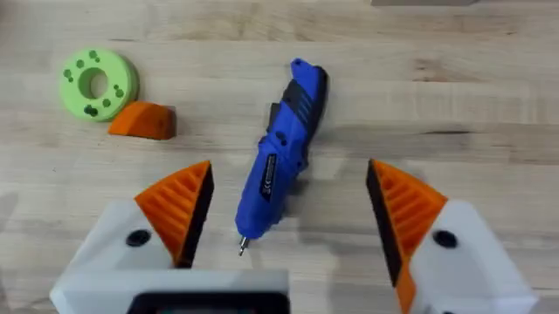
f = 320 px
Along the camera's viewing axis, the blue screwdriver at 295,114 is 340 mm out.
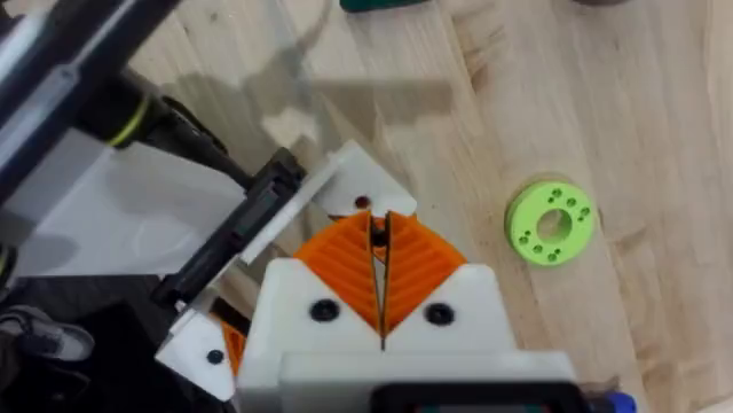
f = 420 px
Along the camera's viewing axis, the bright green disc at 553,200 is 417 mm out.
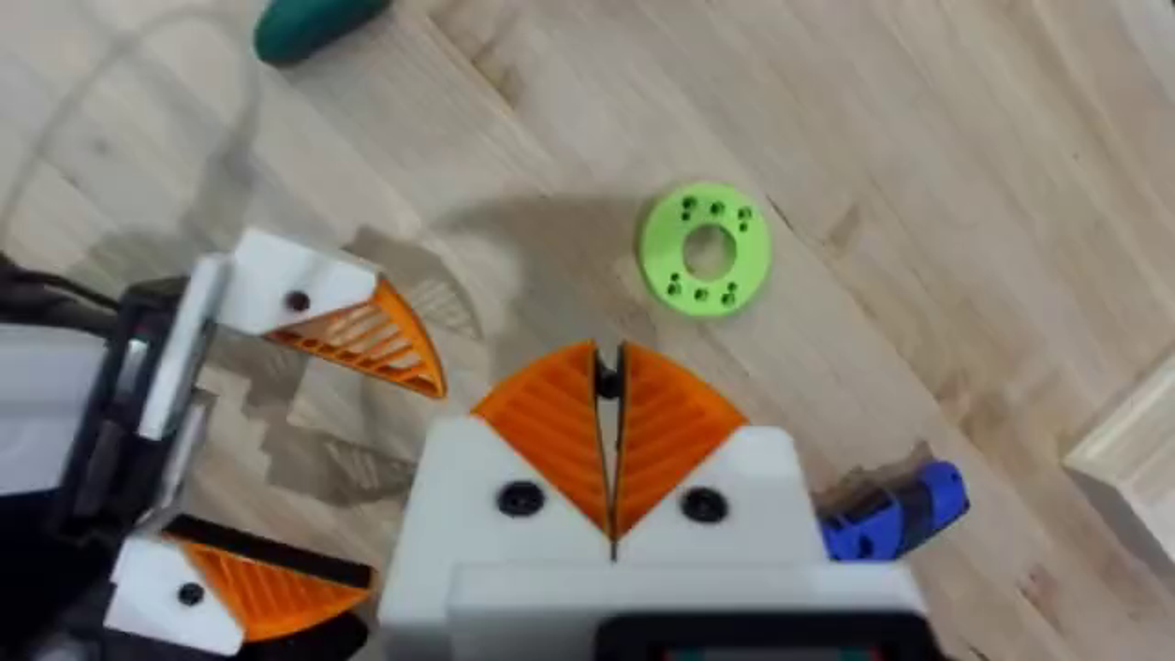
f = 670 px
Along the camera's viewing axis, the bright green disc at 704,202 is 438 mm out.
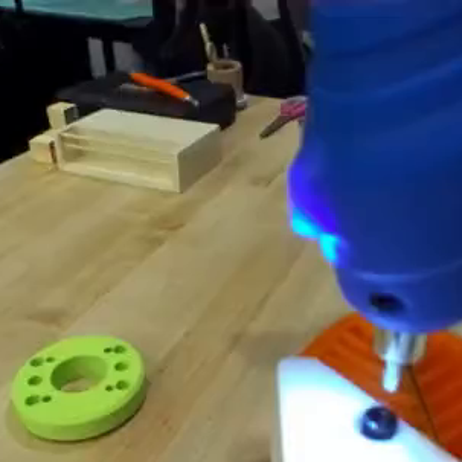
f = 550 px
Along the camera's viewing axis, the green disc at 78,383 is 397 mm out.
